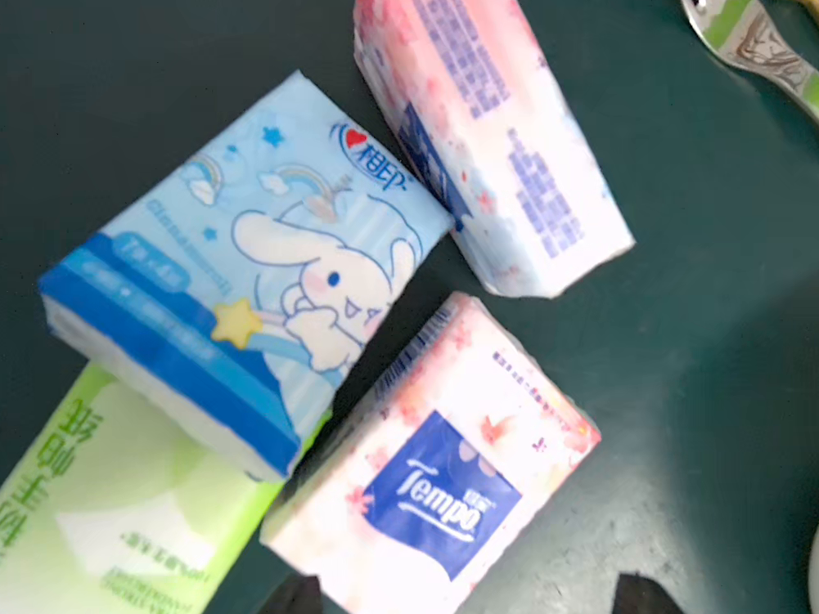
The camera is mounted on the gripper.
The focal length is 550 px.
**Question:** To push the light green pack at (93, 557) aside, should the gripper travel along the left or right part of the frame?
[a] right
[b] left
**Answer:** b

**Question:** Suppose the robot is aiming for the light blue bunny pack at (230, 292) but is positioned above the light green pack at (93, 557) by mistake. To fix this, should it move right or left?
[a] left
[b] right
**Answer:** b

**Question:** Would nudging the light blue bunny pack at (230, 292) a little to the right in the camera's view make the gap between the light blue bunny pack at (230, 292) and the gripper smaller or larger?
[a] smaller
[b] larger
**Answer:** a

